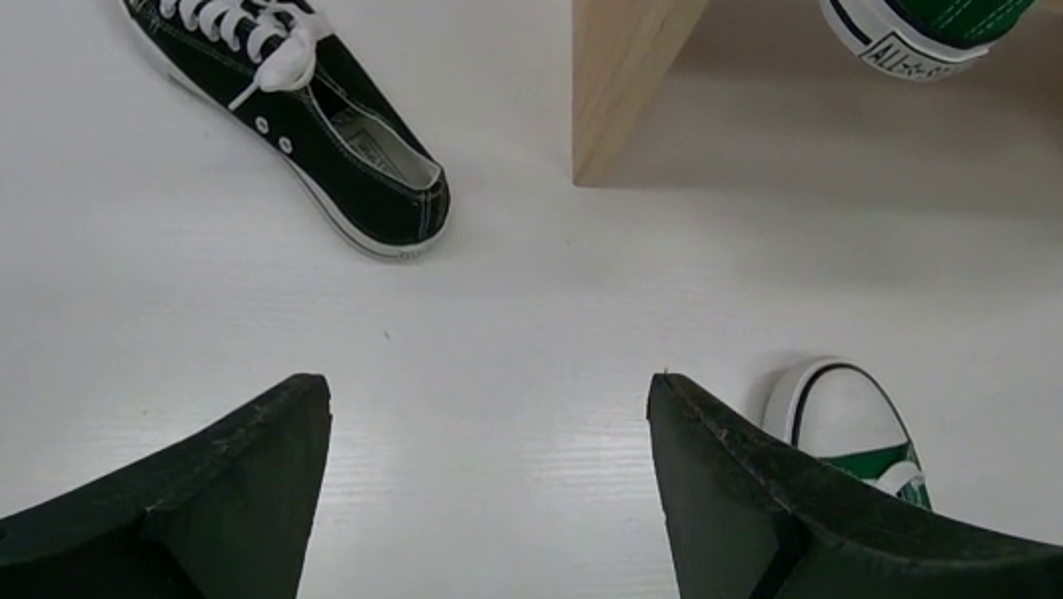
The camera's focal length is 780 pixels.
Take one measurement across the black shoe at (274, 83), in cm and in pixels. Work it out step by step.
Real size ~ 7.1 cm
Endpoints: (240, 121), (328, 25)
Size in the image = sqrt((328 - 240)**2 + (121 - 25)**2) = 130 px
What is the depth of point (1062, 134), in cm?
55.3
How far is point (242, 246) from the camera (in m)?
0.431
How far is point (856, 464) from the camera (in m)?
0.420
